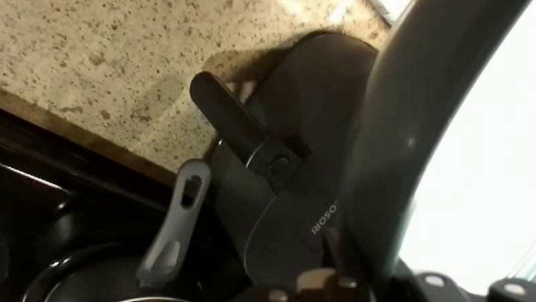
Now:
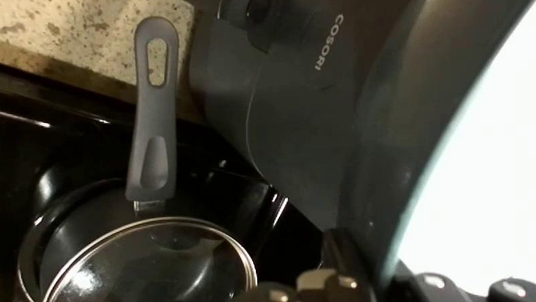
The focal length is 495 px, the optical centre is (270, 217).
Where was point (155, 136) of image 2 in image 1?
[174, 240]
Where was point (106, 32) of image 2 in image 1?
[147, 123]
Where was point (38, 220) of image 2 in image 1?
[53, 264]
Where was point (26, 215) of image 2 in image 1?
[43, 260]
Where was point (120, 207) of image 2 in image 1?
[127, 276]
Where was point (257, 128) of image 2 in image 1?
[256, 248]
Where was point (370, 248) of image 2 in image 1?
on the gripper
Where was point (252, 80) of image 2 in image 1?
[260, 209]
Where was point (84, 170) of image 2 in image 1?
[101, 233]
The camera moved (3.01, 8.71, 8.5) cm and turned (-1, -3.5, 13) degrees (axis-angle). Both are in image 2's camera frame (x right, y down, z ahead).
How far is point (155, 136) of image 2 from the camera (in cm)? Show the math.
Same point in image 1: (174, 240)
Lens distortion: small
Without the rotation = (174, 240) rotated by (1, 3.5, -13) degrees = (211, 249)
Disparity in y = 249 - 136 = 113 px
Pixels from centre = 249 - 217 = 32 px
Depth = (focal length * move down - pixels from centre * move ahead) / disparity = (495 * 8.71 - 32 * 8.5) / 113 = (4311.45 - 272) / 113 = 4039.45 / 113 = 35.7 cm
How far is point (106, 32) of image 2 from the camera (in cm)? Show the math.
Same point in image 1: (147, 123)
Lens distortion: small
Without the rotation = (147, 123) rotated by (1, 3.5, -13) degrees = (159, 142)
Disparity in y = 142 - 32 = 110 px
Pixels from centre = 142 - 217 = -75 px
Depth = (focal length * move down - pixels from centre * move ahead) / disparity = (495 * 8.71 - (-75) * 8.5) / 110 = (4311.45 - (-637.5)) / 110 = 4948.95 / 110 = 45.0 cm
